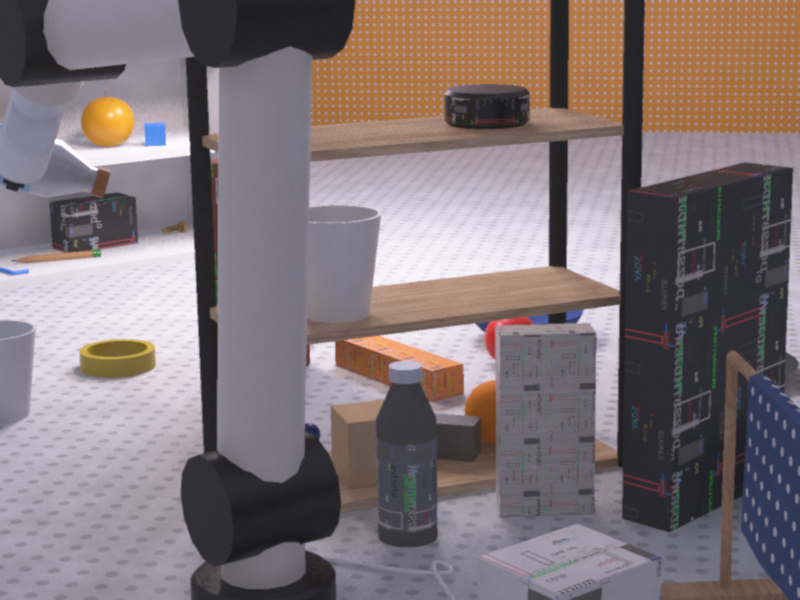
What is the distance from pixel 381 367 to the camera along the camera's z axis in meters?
2.06

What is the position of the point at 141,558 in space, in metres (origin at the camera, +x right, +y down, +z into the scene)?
(-0.234, 0.234, 1.540)

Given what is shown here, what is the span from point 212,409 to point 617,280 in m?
1.00

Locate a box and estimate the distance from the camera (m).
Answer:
(386, 351), 2.058 m

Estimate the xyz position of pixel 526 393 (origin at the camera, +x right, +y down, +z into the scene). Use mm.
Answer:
(119, 88, 1595)

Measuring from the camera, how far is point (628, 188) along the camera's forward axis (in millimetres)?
1683

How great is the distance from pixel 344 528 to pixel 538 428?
20.5 cm

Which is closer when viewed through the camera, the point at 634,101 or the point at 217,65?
the point at 217,65

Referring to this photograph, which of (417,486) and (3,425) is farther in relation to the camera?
(3,425)

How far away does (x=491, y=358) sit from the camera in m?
2.16

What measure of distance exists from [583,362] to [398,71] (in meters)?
2.57

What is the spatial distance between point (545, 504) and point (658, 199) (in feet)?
1.04

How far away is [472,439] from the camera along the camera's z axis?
1.74 metres

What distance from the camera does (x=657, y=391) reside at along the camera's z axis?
1558 millimetres

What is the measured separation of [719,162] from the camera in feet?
11.73

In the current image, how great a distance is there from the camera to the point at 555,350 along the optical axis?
1587mm

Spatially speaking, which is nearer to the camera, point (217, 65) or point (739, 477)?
point (217, 65)

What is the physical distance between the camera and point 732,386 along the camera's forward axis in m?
1.38
